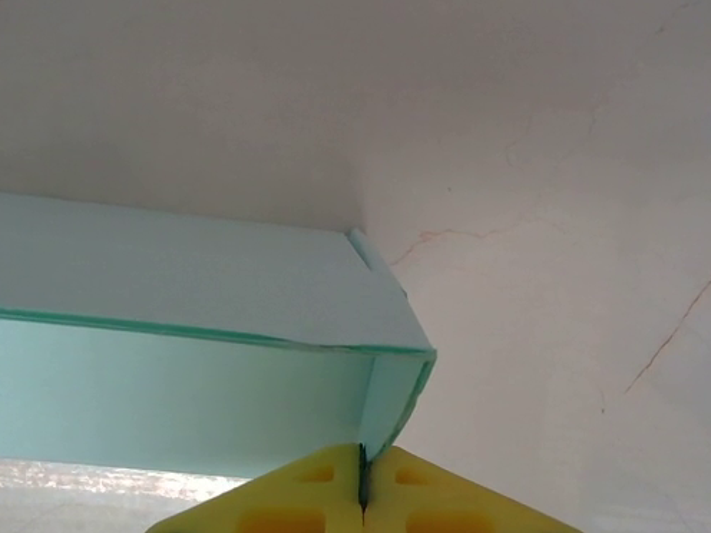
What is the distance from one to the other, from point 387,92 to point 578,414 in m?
0.14

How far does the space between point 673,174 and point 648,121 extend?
23mm

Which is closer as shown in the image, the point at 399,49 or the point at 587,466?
the point at 399,49

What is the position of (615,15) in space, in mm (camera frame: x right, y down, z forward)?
(97, -93, 209)

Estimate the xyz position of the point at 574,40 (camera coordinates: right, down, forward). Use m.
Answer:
(0.081, -0.084, 0.208)

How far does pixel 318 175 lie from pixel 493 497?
0.492 ft

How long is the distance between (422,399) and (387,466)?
137 mm

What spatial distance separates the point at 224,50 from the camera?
19.8cm

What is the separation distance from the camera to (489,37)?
0.674ft

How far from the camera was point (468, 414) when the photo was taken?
0.22 meters

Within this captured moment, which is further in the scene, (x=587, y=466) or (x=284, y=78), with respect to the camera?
(x=587, y=466)

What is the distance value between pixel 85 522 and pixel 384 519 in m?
0.19

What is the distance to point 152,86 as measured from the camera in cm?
19.7

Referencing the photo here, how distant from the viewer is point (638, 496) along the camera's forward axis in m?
0.23

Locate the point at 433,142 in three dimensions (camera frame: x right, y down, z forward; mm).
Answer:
(29, -45, 207)

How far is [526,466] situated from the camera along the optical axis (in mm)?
221

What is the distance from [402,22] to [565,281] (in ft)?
0.37

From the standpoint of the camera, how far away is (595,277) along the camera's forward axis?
0.22 meters

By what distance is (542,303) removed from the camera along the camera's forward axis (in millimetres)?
216

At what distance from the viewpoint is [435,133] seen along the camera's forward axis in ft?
0.68
